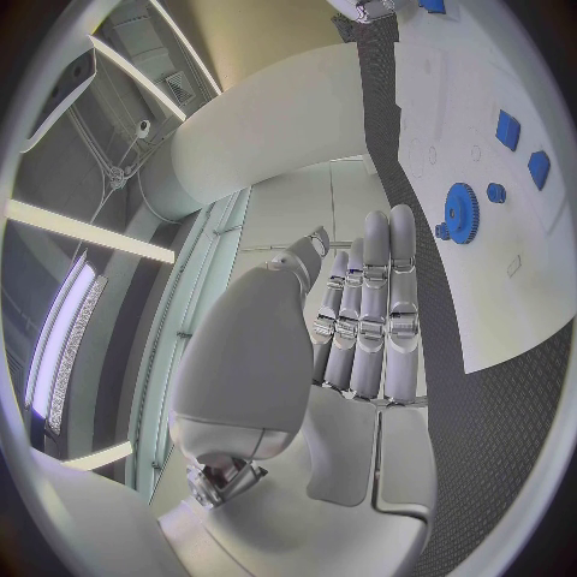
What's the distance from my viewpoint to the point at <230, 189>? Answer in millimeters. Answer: 1407 mm
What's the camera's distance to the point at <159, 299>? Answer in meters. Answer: 1.281 m
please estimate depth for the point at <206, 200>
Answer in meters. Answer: 1.503 m
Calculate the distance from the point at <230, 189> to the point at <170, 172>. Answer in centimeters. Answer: 65.0 cm
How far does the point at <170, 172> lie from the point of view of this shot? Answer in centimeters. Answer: 118.9 cm
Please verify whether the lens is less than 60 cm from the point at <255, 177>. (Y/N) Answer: N
